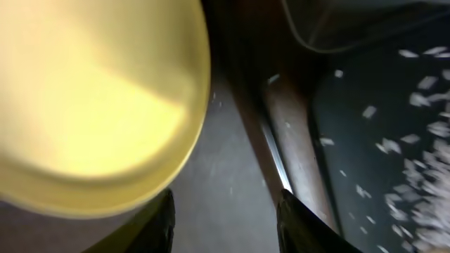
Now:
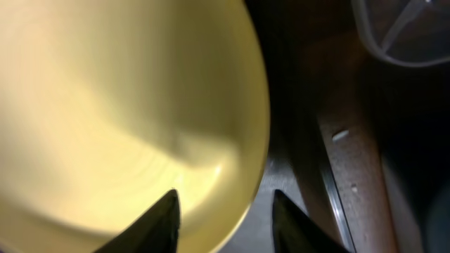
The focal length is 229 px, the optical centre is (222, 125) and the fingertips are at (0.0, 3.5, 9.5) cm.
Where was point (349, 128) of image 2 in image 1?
[280, 72]
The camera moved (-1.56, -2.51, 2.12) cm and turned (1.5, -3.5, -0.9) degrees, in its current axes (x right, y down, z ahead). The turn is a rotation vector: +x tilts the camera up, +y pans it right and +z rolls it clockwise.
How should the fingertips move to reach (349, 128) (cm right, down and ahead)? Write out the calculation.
Match in image 1: (280, 72)
Lens distortion: small
With the camera's turn undone = (280, 72) rotated by (-1.5, 3.5, 0.9) degrees = (296, 78)
Disparity in x = 296 − 349 = -53 px
Pixels from centre = 296 − 222 = 74 px
Depth = (focal length × move right − pixels from centre × move ahead) / disparity = (229 × (-1.56) − 74 × 2.12) / (-53) = (-357.24 − 156.88) / (-53) = -514.12 / (-53) = 9.7 cm
Right of the camera = (x − centre x) × depth / focal length = (349 − 222) × 9.7 / 229 = 5.4 cm
Down from the camera = (y − centre y) × depth / focal length = (128 − 125) × 9.7 / 229 = 0.1 cm
Offset = (right, down, depth) − fingertips = (5.4, 0.1, 9.7) − (0.0, 3.5, 9.5) = (5.4, -3.4, 0.2) cm
Between the fingers? no
